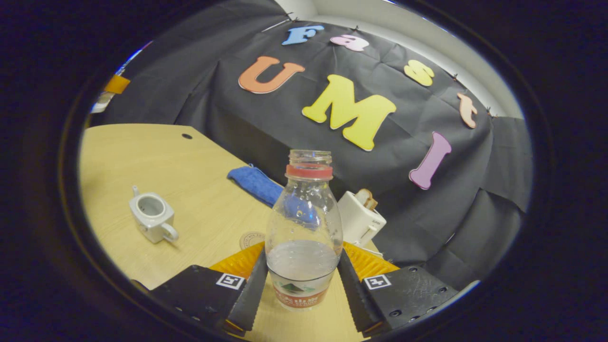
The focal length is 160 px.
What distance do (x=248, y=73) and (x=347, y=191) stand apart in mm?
902

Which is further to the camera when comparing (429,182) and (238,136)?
(238,136)

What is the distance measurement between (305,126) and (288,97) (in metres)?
0.198

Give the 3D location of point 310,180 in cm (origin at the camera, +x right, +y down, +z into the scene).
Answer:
(0.3, 0.4, 10.1)

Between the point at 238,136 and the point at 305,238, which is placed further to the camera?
the point at 238,136

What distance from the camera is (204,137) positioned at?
2.330 feet

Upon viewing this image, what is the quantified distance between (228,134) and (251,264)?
77.6 cm

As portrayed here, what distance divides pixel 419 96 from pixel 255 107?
87.9 cm

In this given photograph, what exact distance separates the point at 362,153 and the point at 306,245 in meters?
0.593

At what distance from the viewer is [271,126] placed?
659 millimetres

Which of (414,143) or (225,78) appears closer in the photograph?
(414,143)

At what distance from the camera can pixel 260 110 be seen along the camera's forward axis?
0.663m

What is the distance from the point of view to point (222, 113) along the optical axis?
0.687 metres

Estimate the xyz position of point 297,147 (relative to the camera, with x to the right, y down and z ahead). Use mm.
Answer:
(-35, -139, 649)

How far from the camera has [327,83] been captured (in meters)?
0.619

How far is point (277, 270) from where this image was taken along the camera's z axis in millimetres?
97

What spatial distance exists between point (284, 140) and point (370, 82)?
0.557 metres

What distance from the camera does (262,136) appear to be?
0.667 meters

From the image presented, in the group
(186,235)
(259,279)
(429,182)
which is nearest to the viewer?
(259,279)

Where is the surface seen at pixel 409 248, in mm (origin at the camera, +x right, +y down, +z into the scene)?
(546, 436, 577)

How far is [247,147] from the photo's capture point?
0.693 meters

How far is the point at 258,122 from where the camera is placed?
664 mm

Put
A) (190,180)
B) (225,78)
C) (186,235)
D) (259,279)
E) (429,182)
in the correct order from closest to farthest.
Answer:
(259,279) → (186,235) → (190,180) → (429,182) → (225,78)
